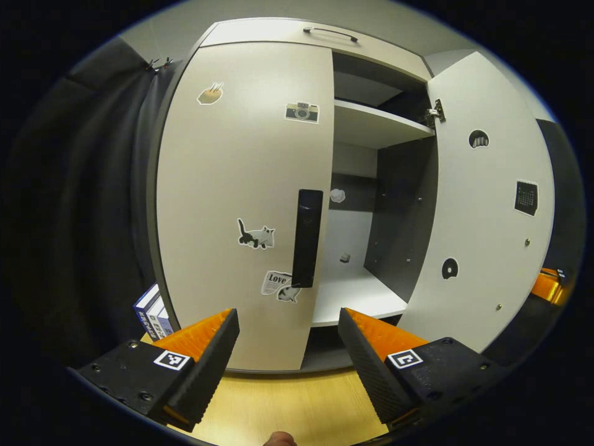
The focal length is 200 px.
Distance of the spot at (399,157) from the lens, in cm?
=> I'd estimate 44.6 cm.
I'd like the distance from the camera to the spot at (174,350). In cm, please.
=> The depth is 6.8 cm.
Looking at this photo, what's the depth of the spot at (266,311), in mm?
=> Estimated at 292 mm.
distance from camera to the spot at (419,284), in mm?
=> 343 mm, roughly.
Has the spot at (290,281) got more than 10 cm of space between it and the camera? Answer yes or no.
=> yes
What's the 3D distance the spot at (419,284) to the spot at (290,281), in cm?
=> I get 28.1 cm.
